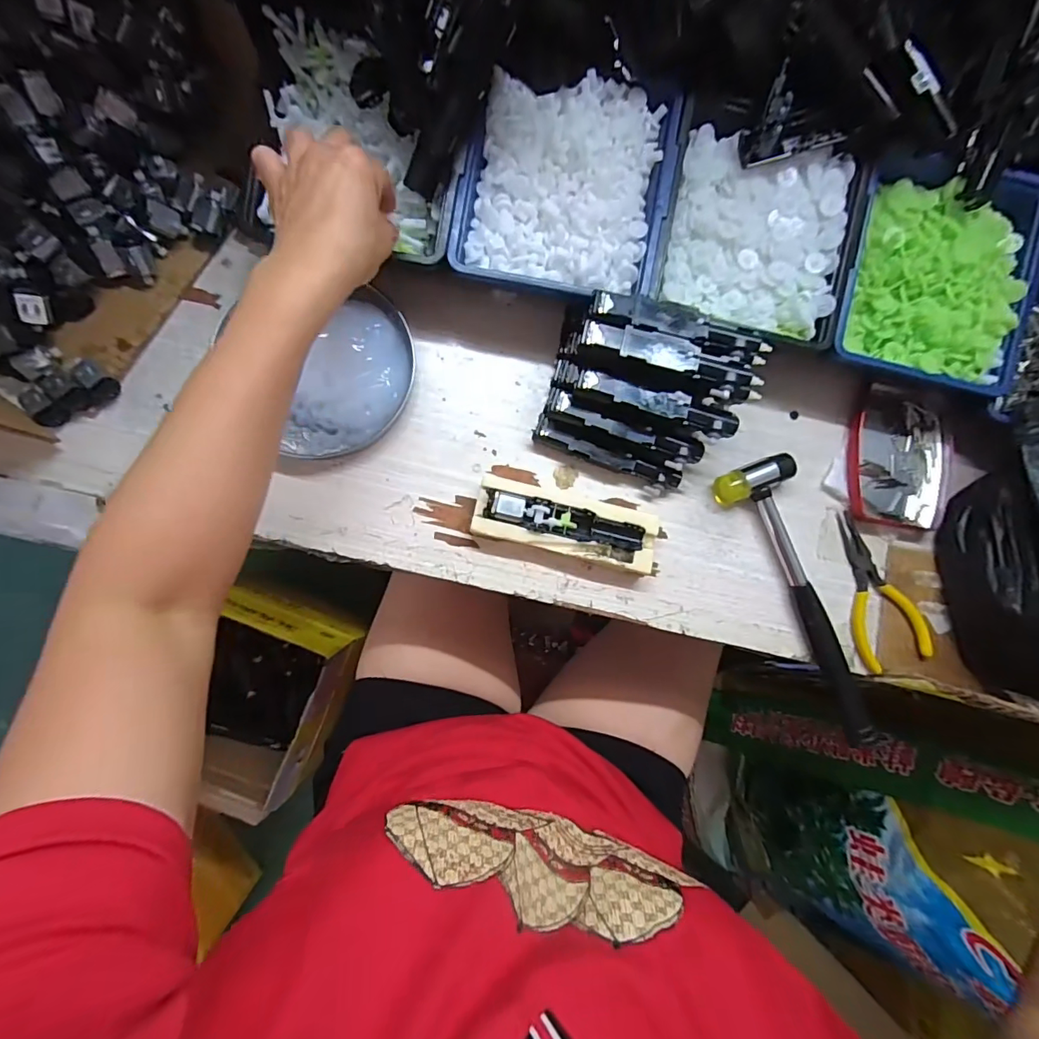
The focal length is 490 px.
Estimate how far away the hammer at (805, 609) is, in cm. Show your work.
Edge pixels: (768, 456), (853, 745)
Real size across the line of sight: about 23.8 cm
Size in the image = sqrt((853 - 768)^2 + (745 - 456)^2) = 301 px
Distance from the camera = focal length * real size / size in the image = 490 * 23.8 / 301 = 38.7 cm
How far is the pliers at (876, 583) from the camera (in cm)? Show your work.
Edge pixels: (837, 512), (931, 658)
Real size across the line of sight: about 14.0 cm
Size in the image = sqrt((931 - 837)^2 + (658 - 512)^2) = 174 px
Distance from the camera = focal length * real size / size in the image = 490 * 14.0 / 174 = 39.4 cm
